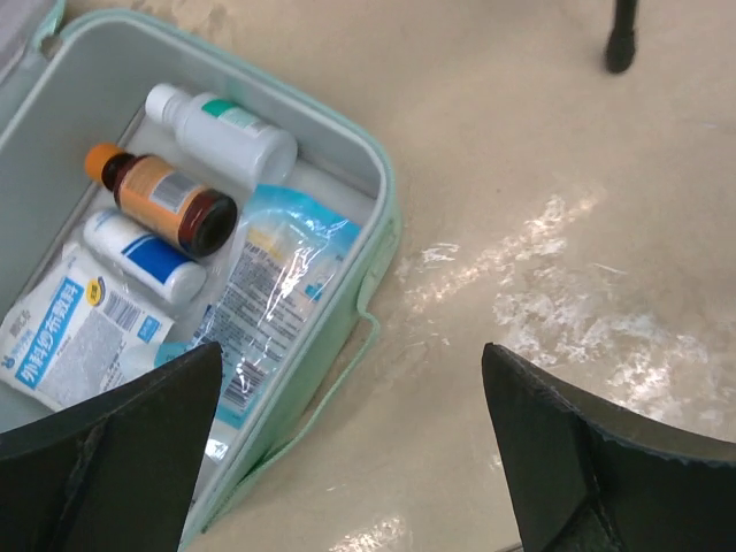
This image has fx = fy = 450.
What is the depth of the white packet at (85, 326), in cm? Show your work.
Real size ≈ 9.4 cm
Opposite edges: (30, 395), (122, 282)
Size in the image = √((122 − 30)² + (395 − 282)²) = 146 px
Depth = focal length × real size / size in the image = 450 × 9.4 / 146 = 29.0 cm
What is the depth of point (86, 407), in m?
0.091
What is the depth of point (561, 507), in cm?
8.8
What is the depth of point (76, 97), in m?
0.277
